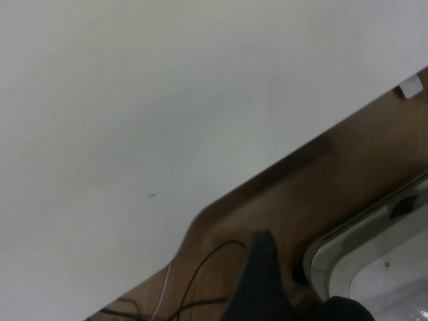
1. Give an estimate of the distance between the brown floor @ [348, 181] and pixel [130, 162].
9.6 in
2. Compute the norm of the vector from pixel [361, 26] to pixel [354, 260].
9.0 in
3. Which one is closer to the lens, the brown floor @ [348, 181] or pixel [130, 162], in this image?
pixel [130, 162]
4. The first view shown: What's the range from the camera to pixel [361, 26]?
14.1 in
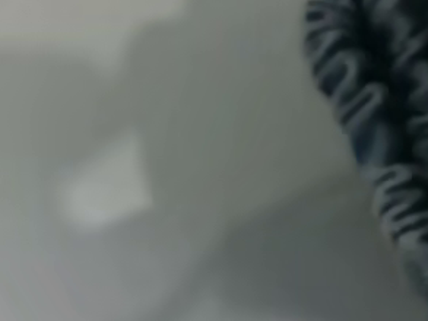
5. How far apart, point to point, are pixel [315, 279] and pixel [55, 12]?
5.0 in
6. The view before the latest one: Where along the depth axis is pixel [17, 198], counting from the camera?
12.8 in
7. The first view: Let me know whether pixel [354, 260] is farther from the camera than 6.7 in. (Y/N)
Y
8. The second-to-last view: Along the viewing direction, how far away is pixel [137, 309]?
16.8 in
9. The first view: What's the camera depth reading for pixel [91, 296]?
12.3 in
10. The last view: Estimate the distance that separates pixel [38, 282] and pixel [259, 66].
4.1 in
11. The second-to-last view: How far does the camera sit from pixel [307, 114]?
13.4 in
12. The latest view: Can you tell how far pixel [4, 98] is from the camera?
11.5 in
